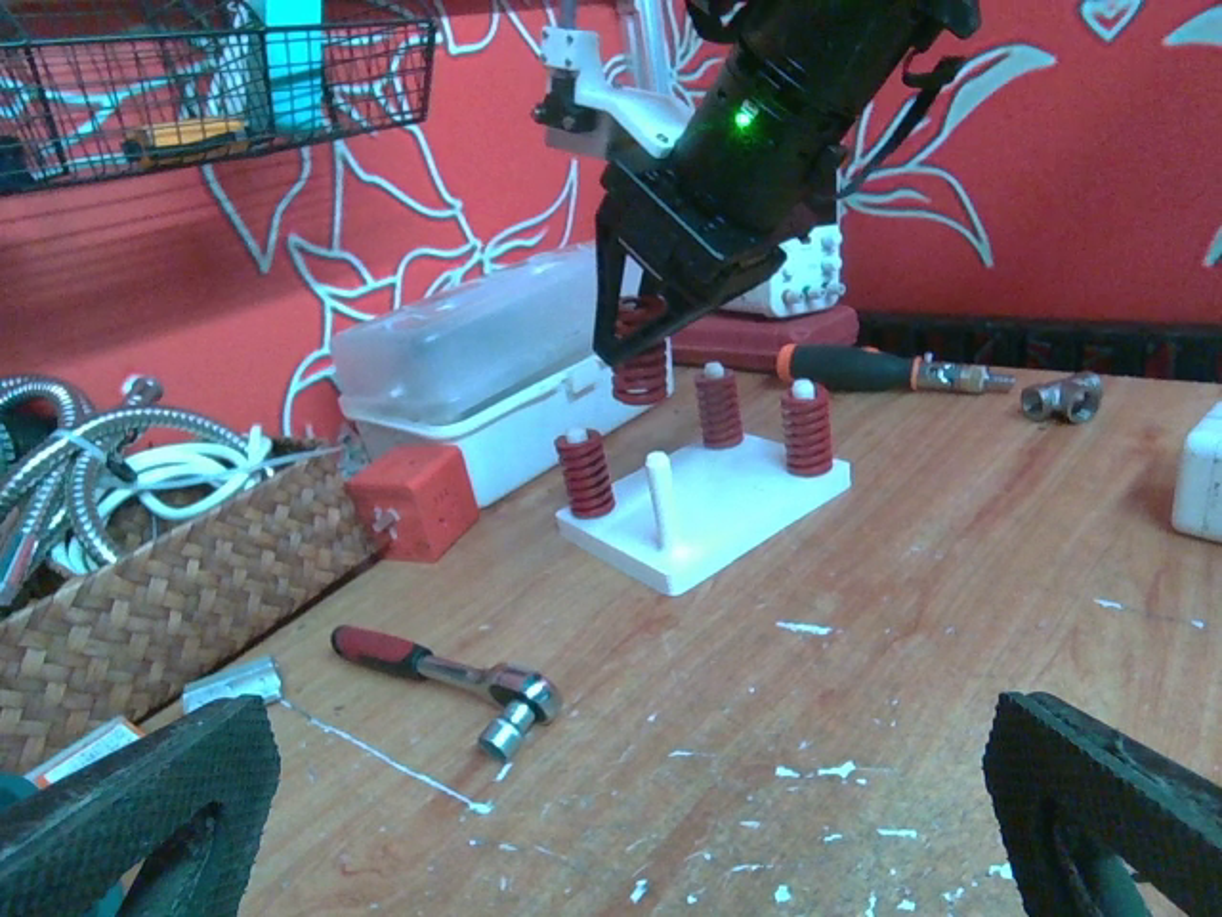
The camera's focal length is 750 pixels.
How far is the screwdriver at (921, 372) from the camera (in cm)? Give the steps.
Real span ≈ 18.7 cm
Opposite edges: (775, 364), (1014, 378)
Span in the image = √((1014 − 775)² + (378 − 364)²) = 239 px
Distance = focal length × real span ÷ span in the image = 750 × 18.7 ÷ 239 = 58.7 cm
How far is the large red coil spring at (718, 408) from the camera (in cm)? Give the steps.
Real span ≈ 6.2 cm
Opposite edges: (712, 363), (725, 448)
Span in the image = √((725 − 712)² + (448 − 363)²) = 86 px
Distance = focal length × real span ÷ span in the image = 750 × 6.2 ÷ 86 = 54.1 cm
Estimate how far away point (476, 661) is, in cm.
39.2
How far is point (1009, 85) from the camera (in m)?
0.614
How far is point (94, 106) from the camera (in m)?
0.495
